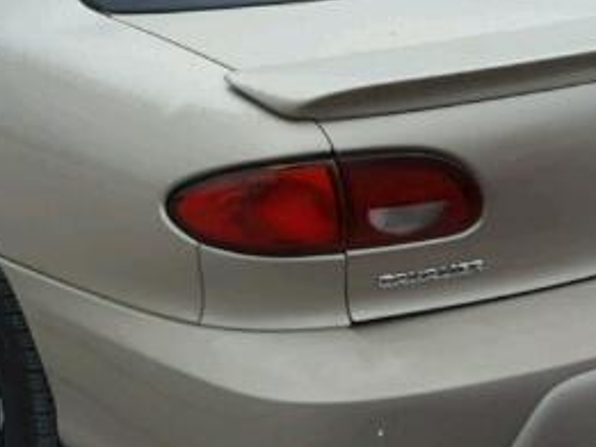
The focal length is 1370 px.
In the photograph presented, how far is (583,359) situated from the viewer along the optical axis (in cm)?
219

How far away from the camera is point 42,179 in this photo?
224cm

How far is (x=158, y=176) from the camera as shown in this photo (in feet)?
6.79

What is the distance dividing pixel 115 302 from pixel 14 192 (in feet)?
0.96

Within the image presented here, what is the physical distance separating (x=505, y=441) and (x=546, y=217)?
0.35m

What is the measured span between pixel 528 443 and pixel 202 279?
0.57 meters

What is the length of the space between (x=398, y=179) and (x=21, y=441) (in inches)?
35.0

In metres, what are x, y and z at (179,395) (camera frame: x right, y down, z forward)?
(-0.18, 0.26, 2.09)

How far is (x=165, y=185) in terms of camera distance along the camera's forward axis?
81.2 inches

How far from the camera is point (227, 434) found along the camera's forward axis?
2.07m

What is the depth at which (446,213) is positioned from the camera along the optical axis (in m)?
2.12

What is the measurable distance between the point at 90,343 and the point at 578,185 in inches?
32.3

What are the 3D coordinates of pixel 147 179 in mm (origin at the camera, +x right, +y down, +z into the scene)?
(-230, -68, 2081)

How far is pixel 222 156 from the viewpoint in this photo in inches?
79.7

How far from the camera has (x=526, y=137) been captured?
2146 mm

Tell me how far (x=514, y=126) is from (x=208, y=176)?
48 centimetres

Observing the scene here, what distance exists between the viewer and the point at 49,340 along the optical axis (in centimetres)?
230

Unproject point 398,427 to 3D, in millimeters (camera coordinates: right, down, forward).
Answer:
(147, 300, 2071)
